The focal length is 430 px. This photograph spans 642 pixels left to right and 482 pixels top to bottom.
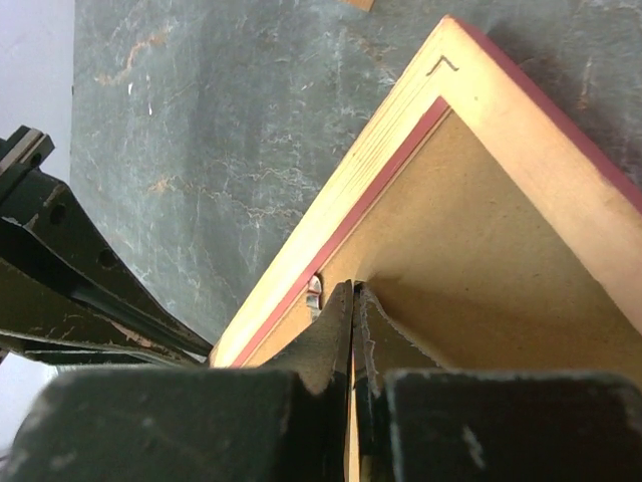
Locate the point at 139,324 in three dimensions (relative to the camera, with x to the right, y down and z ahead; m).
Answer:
(-0.081, 0.038, 0.204)

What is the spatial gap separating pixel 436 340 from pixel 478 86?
0.249ft

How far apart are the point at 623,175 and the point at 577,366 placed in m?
0.048

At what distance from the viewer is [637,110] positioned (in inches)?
3.72

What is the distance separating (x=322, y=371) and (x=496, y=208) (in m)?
0.069

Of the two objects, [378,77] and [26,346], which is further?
[26,346]

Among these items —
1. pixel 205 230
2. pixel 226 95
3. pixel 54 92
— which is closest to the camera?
pixel 226 95

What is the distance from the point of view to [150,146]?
1.080 feet

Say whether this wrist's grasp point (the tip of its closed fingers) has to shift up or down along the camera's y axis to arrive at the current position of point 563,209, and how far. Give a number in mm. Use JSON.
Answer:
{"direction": "up", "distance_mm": 24}

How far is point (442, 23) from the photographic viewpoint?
11.0 centimetres

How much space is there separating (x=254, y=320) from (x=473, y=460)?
6.62 inches

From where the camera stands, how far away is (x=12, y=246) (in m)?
0.163

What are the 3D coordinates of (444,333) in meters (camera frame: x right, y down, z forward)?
(0.039, 0.029, 0.131)

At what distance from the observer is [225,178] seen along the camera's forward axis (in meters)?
0.247

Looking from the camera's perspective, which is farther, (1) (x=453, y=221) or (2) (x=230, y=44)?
(2) (x=230, y=44)

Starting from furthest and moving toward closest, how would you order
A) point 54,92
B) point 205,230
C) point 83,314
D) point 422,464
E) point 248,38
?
1. point 54,92
2. point 205,230
3. point 248,38
4. point 83,314
5. point 422,464

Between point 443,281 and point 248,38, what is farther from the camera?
point 248,38

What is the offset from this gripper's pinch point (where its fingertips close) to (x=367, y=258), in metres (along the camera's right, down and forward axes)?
(0.005, -0.011, 0.001)

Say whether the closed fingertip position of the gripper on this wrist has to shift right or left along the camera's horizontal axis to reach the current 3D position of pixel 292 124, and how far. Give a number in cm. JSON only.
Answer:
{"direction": "left", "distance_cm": 2.4}

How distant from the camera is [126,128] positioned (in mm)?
367

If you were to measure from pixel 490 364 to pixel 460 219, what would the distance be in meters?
0.043

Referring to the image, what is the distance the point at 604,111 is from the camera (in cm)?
10.0

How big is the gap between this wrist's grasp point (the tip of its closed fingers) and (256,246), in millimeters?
91

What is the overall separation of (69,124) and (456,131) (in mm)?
553

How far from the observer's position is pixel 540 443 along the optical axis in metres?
0.029

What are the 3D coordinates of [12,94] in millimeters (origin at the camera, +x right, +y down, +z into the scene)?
(-356, -169, 533)

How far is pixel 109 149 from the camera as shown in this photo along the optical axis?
406 millimetres
